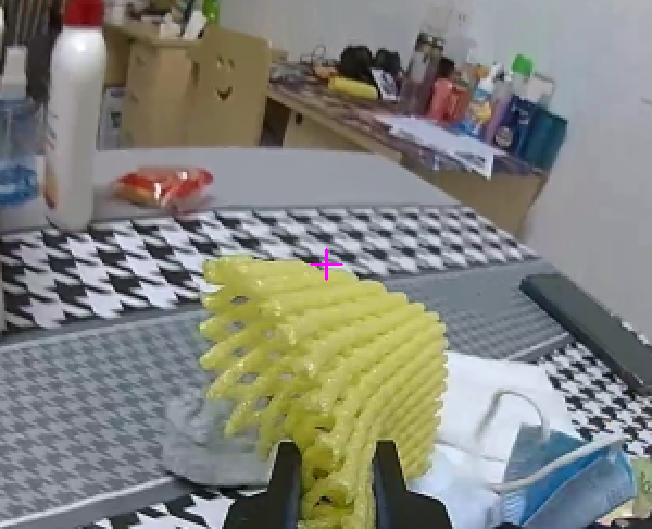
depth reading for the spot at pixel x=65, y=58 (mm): 275
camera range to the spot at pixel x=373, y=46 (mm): 1599
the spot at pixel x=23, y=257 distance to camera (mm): 291
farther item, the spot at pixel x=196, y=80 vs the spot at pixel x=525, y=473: spot at pixel x=196, y=80
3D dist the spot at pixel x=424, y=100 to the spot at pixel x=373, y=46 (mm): 473
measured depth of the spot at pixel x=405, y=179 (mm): 653
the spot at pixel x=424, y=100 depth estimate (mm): 1266
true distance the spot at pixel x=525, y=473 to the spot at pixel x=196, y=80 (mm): 1403
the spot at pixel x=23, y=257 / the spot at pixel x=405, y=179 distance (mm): 488
